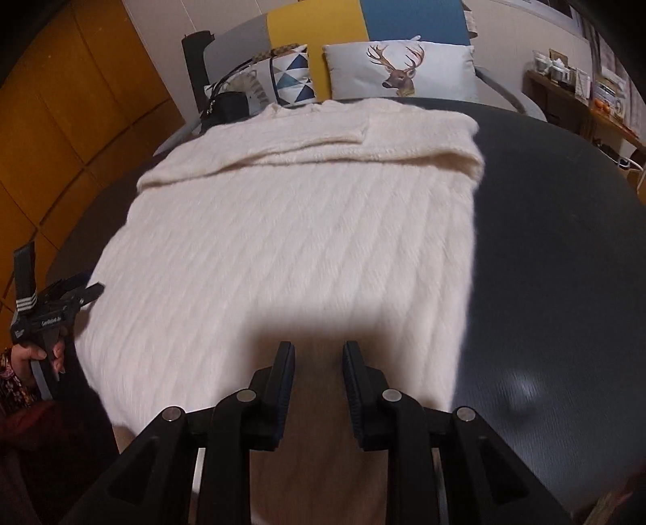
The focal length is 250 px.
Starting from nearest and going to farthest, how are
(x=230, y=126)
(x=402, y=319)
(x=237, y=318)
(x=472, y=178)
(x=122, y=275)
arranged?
1. (x=402, y=319)
2. (x=237, y=318)
3. (x=472, y=178)
4. (x=122, y=275)
5. (x=230, y=126)

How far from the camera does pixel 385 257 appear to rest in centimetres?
14.9

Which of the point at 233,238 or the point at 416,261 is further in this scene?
the point at 233,238

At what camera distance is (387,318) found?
12.7 centimetres

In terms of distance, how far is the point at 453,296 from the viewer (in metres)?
0.125

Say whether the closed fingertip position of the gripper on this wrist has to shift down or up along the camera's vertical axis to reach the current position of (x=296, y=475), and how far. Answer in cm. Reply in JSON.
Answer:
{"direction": "down", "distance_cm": 5.5}

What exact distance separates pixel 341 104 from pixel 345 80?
50.0cm

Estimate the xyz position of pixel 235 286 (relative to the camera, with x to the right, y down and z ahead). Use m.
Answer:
(-0.056, 0.002, 0.163)

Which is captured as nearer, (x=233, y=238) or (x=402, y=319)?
(x=402, y=319)

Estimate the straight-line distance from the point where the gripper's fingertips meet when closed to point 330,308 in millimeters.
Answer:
25

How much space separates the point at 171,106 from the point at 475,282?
1.822m

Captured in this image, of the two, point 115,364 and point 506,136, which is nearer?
point 115,364

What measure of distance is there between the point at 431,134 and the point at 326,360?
21.8cm

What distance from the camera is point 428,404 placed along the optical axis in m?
0.098

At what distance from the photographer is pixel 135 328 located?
0.166 meters

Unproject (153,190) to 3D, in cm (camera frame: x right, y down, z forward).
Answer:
(-25.7, -14.4, 30.8)

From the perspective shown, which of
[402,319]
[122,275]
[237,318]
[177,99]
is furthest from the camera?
[177,99]

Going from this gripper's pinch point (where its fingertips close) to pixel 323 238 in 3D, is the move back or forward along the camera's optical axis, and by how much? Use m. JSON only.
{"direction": "forward", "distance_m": 0.040}

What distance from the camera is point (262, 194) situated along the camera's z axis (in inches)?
8.60

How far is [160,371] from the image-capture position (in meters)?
0.138

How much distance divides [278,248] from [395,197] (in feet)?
0.318

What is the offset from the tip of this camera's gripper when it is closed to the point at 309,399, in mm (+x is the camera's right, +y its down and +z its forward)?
(-5, 20, -16)

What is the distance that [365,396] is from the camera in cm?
7.9

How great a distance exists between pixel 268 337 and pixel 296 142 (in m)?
0.208

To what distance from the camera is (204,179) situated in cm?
27.6

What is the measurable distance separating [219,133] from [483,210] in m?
0.370

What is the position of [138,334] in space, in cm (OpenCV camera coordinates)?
(-14.5, 4.2, 16.1)
